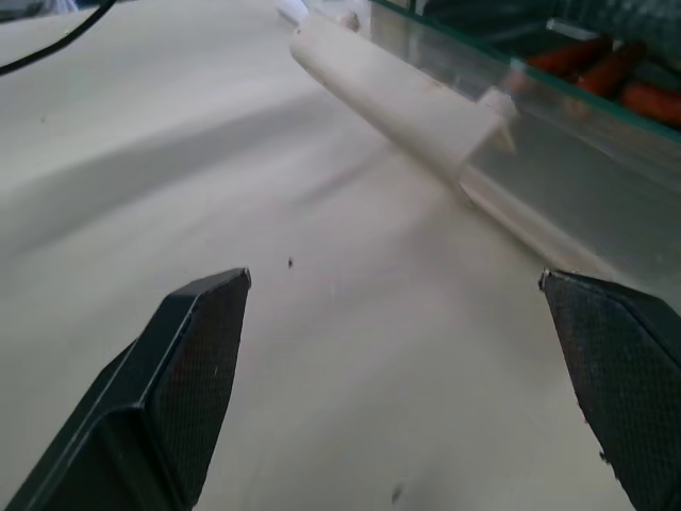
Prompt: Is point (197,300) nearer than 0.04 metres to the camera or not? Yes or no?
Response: No

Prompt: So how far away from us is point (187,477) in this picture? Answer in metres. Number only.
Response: 0.066

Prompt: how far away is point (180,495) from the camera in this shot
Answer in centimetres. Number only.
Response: 6.5

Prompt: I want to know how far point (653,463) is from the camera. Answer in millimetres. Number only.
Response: 65

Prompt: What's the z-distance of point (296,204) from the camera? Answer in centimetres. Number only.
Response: 32.7

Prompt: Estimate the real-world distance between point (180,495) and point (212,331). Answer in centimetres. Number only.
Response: 2.7

